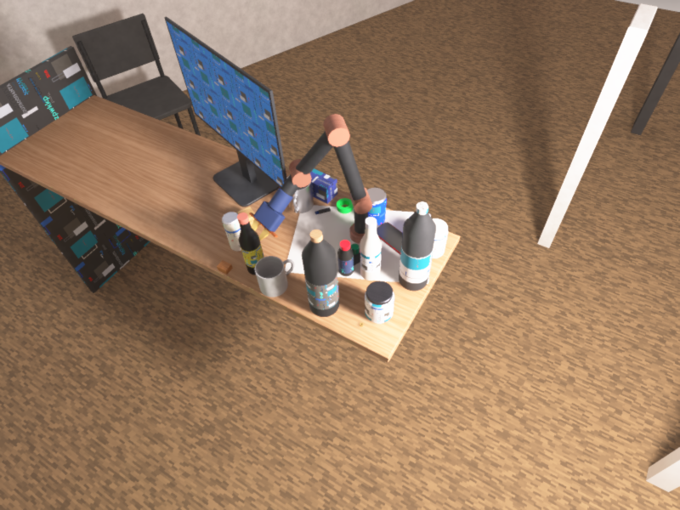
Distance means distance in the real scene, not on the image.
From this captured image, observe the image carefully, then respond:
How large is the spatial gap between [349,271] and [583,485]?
4.461 feet

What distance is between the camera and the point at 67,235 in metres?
2.350

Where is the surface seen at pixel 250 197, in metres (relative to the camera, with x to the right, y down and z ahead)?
(-0.316, -0.202, 1.714)

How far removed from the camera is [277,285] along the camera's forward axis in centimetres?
141.7

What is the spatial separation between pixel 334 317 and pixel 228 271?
1.224 feet

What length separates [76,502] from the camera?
1.974 m

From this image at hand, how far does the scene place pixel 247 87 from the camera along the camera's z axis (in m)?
1.329

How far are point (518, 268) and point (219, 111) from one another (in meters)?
1.786

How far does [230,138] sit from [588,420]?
6.138 ft

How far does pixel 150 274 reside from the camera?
8.873 ft

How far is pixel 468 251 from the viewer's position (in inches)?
106.91

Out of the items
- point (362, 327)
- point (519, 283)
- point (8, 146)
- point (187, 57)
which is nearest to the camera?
point (362, 327)

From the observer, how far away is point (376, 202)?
5.024 feet

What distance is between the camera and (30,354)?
2.416 metres

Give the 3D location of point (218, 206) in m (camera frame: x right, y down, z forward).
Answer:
(-0.427, -0.168, 1.706)

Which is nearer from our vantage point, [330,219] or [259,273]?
[259,273]

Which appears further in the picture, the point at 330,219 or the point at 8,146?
the point at 8,146

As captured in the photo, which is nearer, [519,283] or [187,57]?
[187,57]

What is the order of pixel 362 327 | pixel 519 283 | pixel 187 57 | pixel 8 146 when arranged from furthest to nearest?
pixel 519 283 > pixel 8 146 > pixel 187 57 > pixel 362 327

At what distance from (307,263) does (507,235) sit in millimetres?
1867

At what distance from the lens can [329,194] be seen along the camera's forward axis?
167.2 centimetres

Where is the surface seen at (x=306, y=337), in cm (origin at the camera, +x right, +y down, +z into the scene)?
(-16.6, 40.6, 241.3)

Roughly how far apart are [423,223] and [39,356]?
2.136 metres
